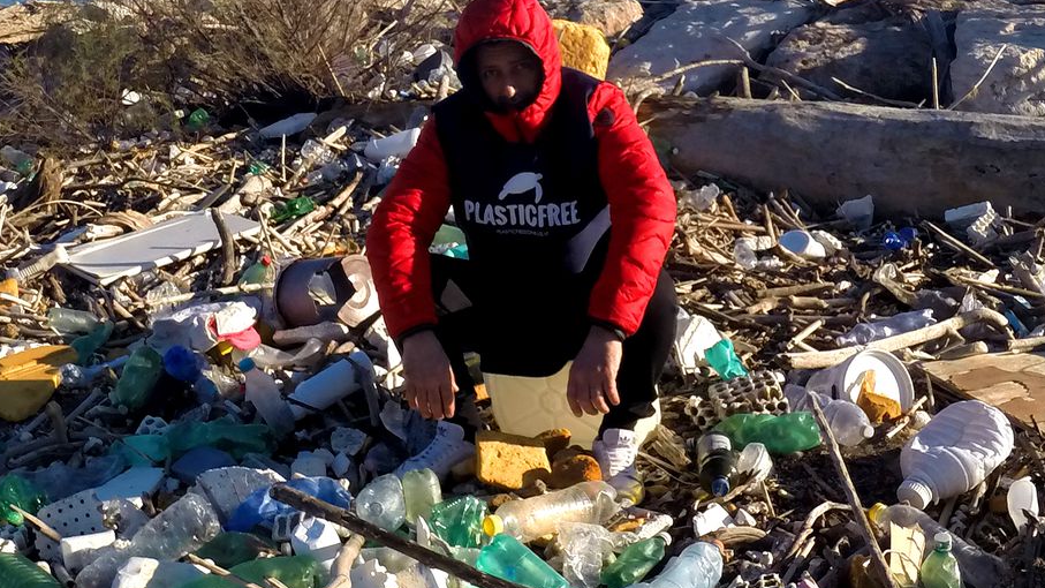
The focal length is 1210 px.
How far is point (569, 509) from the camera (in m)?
3.455
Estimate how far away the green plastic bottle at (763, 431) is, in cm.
374.4
